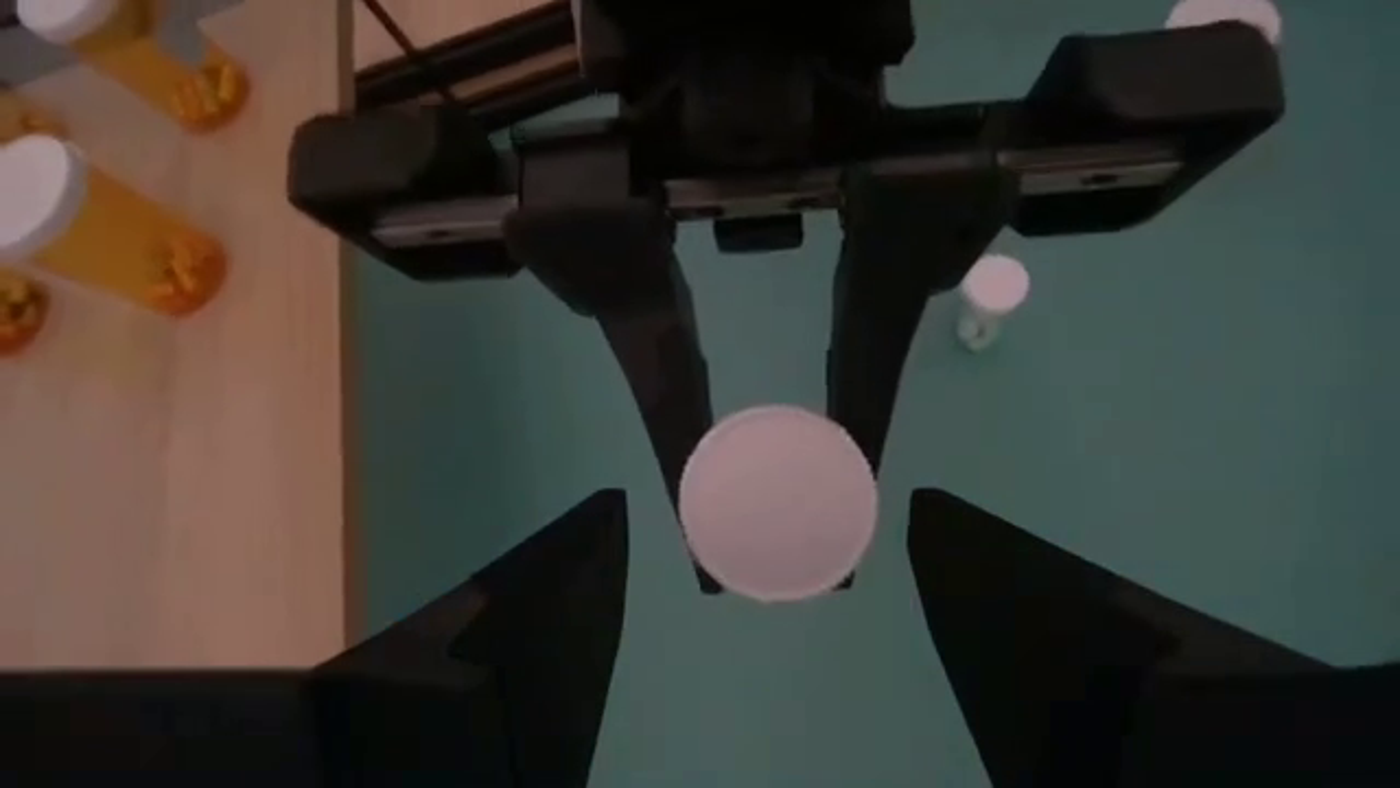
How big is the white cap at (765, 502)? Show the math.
Actual span ≈ 2.6 cm
Edges: (679, 502), (878, 502)
Apparent span = 878 − 679 = 199 px
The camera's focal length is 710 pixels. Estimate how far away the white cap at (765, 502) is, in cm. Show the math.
Depth = focal length × actual span / apparent span = 710 × 2.6 / 199 = 9.3 cm
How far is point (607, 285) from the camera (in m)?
0.14
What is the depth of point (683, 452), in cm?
13.8
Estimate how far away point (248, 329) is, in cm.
28.5
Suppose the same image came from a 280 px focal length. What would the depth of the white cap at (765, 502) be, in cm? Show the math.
Depth = focal length × actual span / apparent span = 280 × 2.6 / 199 = 3.7 cm
